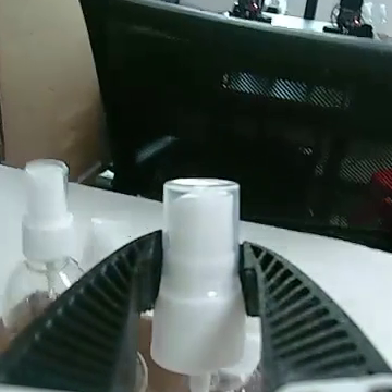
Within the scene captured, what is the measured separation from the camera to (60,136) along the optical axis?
1.14 metres

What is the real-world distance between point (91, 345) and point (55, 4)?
3.400 feet

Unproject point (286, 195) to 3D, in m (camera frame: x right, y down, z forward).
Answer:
(0.118, -0.001, 0.641)

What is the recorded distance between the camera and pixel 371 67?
527mm

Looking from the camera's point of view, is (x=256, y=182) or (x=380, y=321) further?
(x=256, y=182)

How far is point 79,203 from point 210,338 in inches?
16.08

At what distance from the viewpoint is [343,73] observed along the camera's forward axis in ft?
1.78

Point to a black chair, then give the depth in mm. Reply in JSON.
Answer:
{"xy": [305, 123], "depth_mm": 588}

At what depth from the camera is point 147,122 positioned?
0.67 m

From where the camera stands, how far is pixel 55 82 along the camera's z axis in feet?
3.53

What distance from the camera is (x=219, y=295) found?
0.422 feet

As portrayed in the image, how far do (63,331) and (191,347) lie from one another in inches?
1.79

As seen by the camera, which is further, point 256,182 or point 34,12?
point 34,12

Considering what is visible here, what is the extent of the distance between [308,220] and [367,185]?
9.0cm

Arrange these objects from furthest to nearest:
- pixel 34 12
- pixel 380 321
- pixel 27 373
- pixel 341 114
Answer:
pixel 34 12 → pixel 341 114 → pixel 380 321 → pixel 27 373

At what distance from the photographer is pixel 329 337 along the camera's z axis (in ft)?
0.30

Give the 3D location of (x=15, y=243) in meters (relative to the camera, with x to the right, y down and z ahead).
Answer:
(-0.159, 0.042, 0.447)

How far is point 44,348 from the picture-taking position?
0.292 ft
